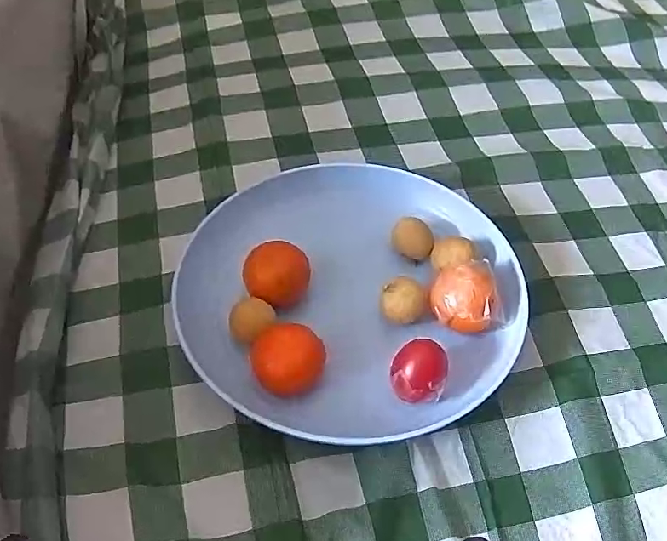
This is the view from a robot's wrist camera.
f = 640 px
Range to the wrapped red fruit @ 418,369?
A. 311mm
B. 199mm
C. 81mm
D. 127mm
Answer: A. 311mm
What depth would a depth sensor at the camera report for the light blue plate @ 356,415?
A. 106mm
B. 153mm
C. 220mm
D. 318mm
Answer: D. 318mm
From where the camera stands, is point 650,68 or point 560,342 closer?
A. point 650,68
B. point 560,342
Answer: B. point 560,342
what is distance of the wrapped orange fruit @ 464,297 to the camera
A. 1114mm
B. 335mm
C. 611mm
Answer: B. 335mm
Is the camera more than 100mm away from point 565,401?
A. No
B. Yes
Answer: B. Yes
